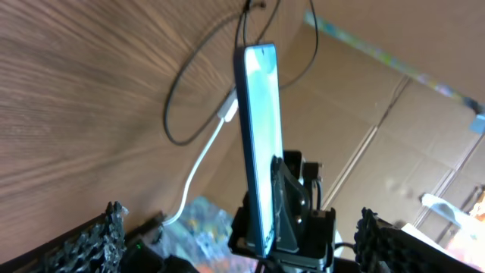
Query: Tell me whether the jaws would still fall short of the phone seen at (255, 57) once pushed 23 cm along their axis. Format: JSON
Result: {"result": false}
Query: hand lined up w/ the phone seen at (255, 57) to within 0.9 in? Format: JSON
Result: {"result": false}
